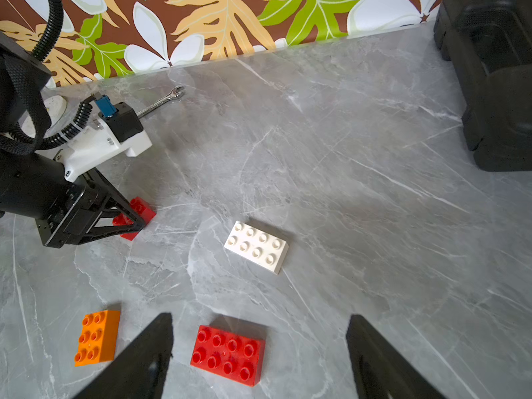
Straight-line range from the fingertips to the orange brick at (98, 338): 10 inches.
